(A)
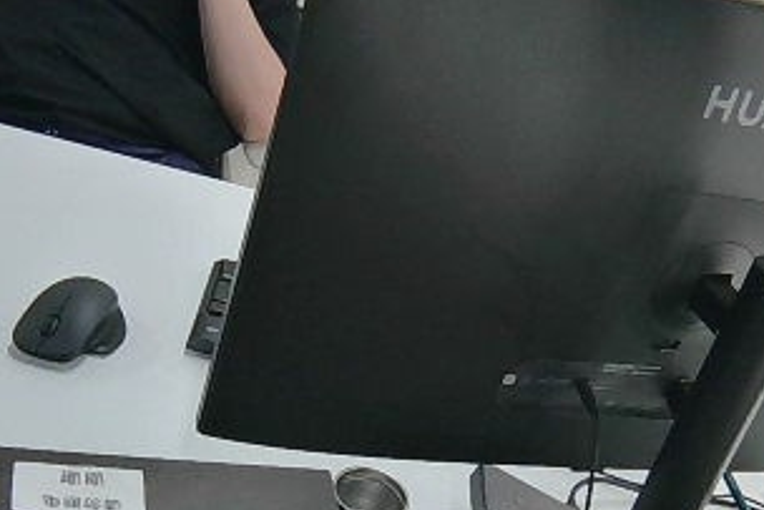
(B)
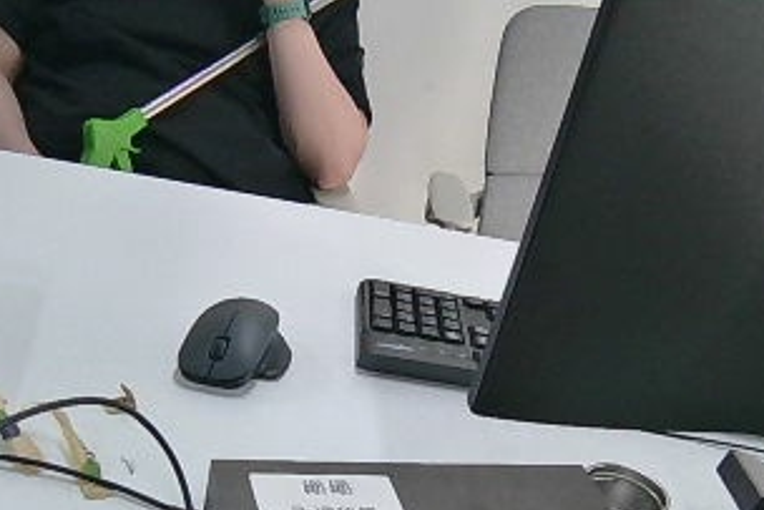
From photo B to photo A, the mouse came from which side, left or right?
Right
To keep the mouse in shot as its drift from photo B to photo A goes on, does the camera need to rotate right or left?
Left
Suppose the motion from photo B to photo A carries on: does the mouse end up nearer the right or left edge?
Left
